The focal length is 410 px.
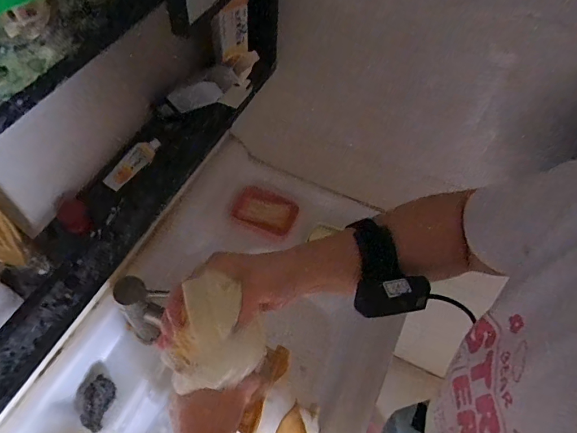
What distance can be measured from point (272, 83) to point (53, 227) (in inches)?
17.12

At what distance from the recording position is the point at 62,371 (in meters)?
0.62

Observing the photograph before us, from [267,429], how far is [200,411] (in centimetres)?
8.8

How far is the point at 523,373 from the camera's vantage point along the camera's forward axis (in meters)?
0.27

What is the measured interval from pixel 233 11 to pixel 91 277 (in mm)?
391

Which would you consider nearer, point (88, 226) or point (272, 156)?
point (88, 226)

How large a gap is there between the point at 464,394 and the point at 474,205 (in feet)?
0.57

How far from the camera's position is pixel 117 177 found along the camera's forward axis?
20.77 inches

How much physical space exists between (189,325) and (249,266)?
0.282 feet

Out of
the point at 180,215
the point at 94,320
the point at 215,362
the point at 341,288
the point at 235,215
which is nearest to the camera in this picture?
the point at 215,362

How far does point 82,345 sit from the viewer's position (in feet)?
2.12

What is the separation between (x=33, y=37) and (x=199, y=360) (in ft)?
0.91

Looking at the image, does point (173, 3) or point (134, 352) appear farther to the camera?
point (134, 352)

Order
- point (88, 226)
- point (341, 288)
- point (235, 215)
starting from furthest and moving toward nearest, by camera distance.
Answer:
1. point (235, 215)
2. point (88, 226)
3. point (341, 288)

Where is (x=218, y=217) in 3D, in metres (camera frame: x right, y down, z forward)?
(-0.140, 0.002, 0.823)

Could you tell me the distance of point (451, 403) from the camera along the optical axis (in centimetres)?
39.3

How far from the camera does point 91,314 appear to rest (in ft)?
2.13

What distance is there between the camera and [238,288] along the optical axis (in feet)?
1.18

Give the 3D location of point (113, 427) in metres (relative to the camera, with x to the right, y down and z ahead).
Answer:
(-0.276, 0.331, 0.643)

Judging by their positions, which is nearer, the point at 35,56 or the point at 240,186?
the point at 35,56

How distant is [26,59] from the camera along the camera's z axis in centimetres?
29.2

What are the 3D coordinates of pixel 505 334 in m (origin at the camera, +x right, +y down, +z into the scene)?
(0.168, 0.092, 0.318)

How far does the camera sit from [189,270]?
0.77 meters
